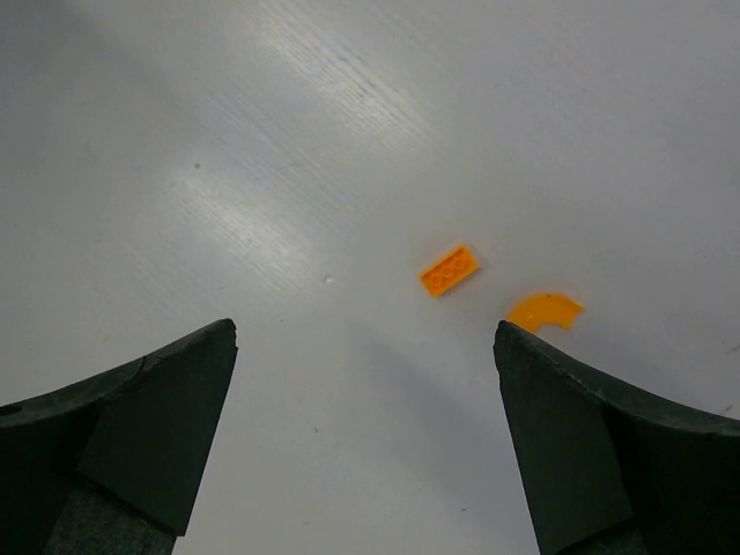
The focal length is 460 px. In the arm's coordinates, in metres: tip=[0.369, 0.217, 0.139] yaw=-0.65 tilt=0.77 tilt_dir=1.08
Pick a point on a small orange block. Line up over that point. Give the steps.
Small orange block: pixel (458, 265)
Where the gripper would land: (405, 282)
Offset right in the image ≈ 0.032 m
Offset up in the image ≈ 0.011 m
Image right, in the arm's axes = (cos(yaw), sin(yaw)) = (cos(-0.65), sin(-0.65)) = (0.796, -0.605)
Image up, in the arm's axes = (-sin(yaw), cos(yaw)) = (0.605, 0.796)
Move = offset right × image right + offset up × image up = 0.032 × (0.796, -0.605) + 0.011 × (0.605, 0.796) = (0.032, -0.011) m
New position = tip + move = (0.369, 0.217) + (0.032, -0.011) = (0.401, 0.206) m
Length of the move = √(0.032² + (-0.011)²) = 0.034 m
Already lined up (within 0.02 m)? 0.034 ≥ 0.02, so no
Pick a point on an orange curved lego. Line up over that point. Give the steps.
Orange curved lego: pixel (540, 309)
Where the gripper would land: (405, 282)
Offset right in the image ≈ 0.077 m
Offset up in the image ≈ -0.013 m
Image right, in the arm's axes = (cos(yaw), sin(yaw)) = (cos(-0.65), sin(-0.65)) = (0.796, -0.605)
Image up, in the arm's axes = (-sin(yaw), cos(yaw)) = (0.605, 0.796)
Move = offset right × image right + offset up × image up = 0.077 × (0.796, -0.605) + (-0.013) × (0.605, 0.796) = (0.053, -0.057) m
New position = tip + move = (0.369, 0.217) + (0.053, -0.057) = (0.422, 0.160) m
Length of the move = √(0.053² + (-0.057)²) = 0.078 m
Already lined up (within 0.02 m)? 0.078 ≥ 0.02, so no
